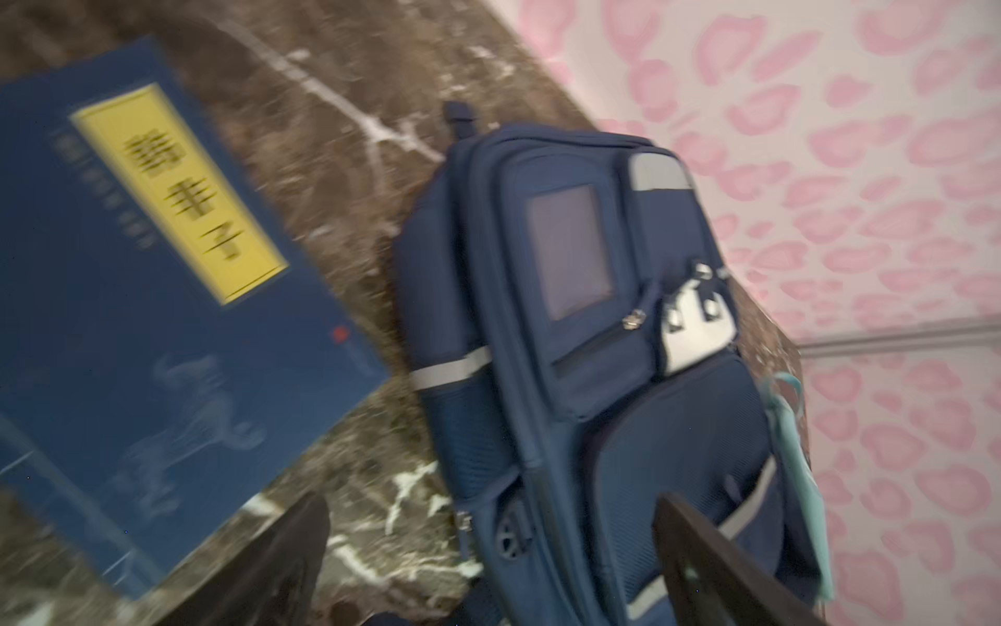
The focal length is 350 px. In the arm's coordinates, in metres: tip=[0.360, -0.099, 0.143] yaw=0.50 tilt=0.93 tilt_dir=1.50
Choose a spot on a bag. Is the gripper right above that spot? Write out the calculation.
Bag: pixel (582, 376)
Going straight down, the gripper lands at: (346, 467)
Gap right in the picture ≈ 0.131 m
Gap up in the picture ≈ 0.048 m
Picture right, in the arm's axes = (cos(yaw), sin(yaw)) = (cos(0.50), sin(0.50)) = (0.878, 0.479)
Picture up, in the arm's axes = (-sin(yaw), cos(yaw)) = (-0.479, 0.878)
Move = gap right × picture right + gap up × picture up = 0.131 × (0.878, 0.479) + 0.048 × (-0.479, 0.878) = (0.092, 0.105) m
Goal = tip + move = (0.360, -0.099) + (0.092, 0.105) = (0.452, 0.006) m
Distance to move = √(0.092² + 0.105²) = 0.140 m
Lined up (within 0.02 m)? 0.140 ≥ 0.02, so no
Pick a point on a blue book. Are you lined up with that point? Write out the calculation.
Blue book: pixel (185, 357)
Going straight down, the gripper lands at: (346, 467)
Gap right in the picture ≈ -0.077 m
Gap up in the picture ≈ 0.049 m
Picture right, in the arm's axes = (cos(yaw), sin(yaw)) = (cos(0.50), sin(0.50)) = (0.878, 0.479)
Picture up, in the arm's axes = (-sin(yaw), cos(yaw)) = (-0.479, 0.878)
Move = gap right × picture right + gap up × picture up = -0.077 × (0.878, 0.479) + 0.049 × (-0.479, 0.878) = (-0.091, 0.006) m
Goal = tip + move = (0.360, -0.099) + (-0.091, 0.006) = (0.269, -0.093) m
Distance to move = √((-0.091)² + 0.006²) = 0.091 m
Lined up (within 0.02 m)? 0.091 ≥ 0.02, so no
